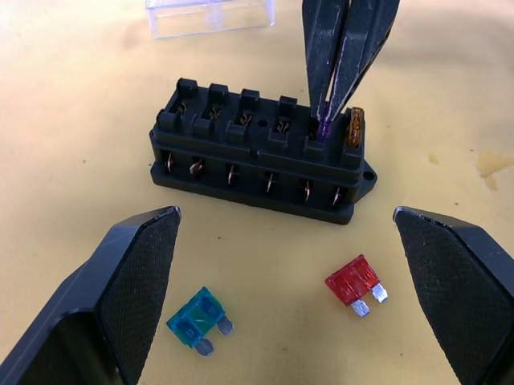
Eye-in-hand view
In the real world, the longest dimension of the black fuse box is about 11 centimetres.
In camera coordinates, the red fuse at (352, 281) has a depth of 12 centimetres.
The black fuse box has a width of 5 centimetres.
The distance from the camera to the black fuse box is 14 centimetres.
